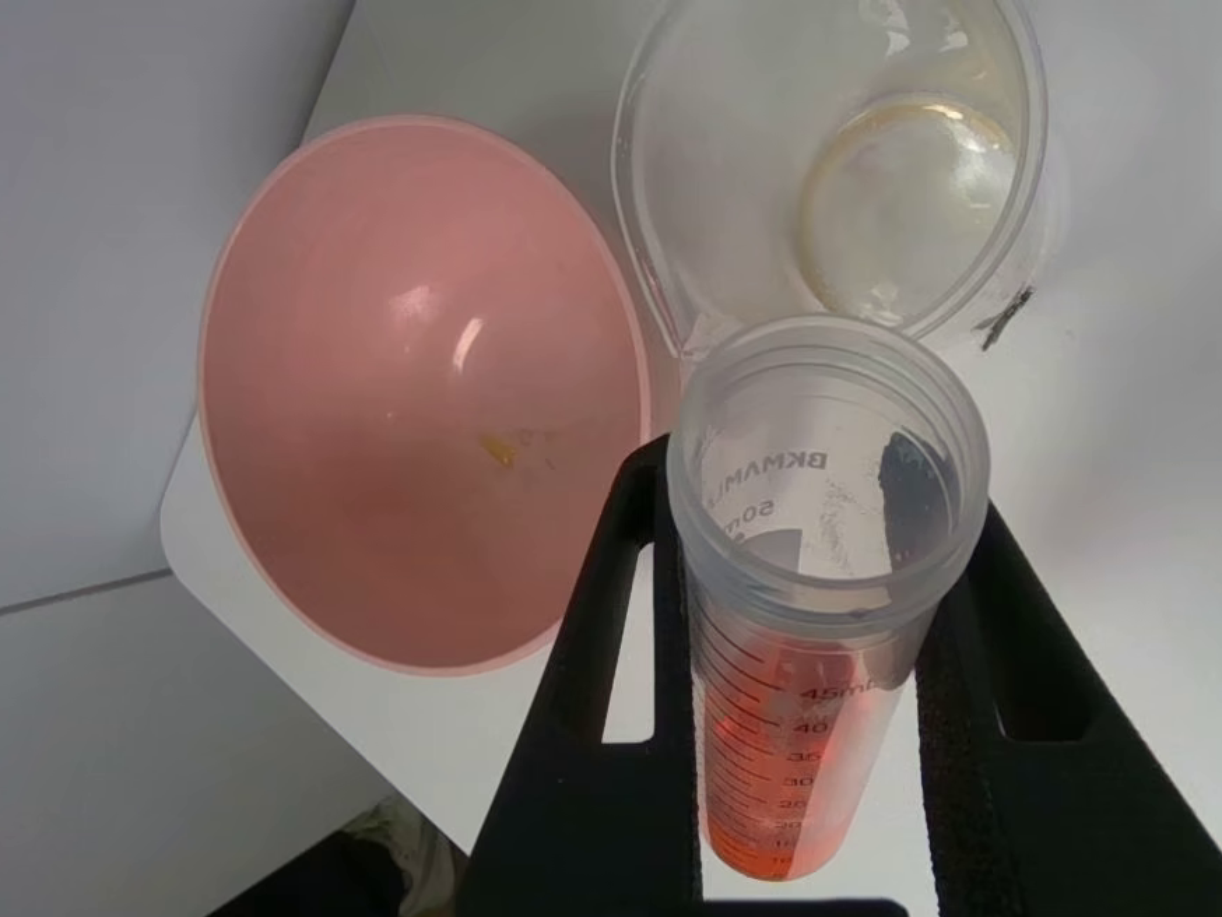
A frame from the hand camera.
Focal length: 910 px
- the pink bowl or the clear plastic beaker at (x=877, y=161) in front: the clear plastic beaker
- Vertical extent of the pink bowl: 73 millimeters
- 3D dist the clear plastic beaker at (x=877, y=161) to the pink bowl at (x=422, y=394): 168 millimeters
